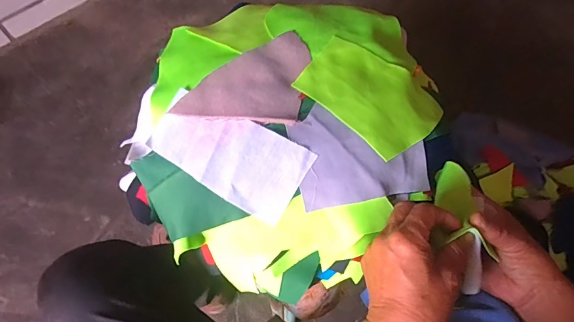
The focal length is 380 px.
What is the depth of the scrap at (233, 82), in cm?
40.9
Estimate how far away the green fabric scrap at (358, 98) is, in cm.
41.1
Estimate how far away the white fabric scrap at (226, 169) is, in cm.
37.9
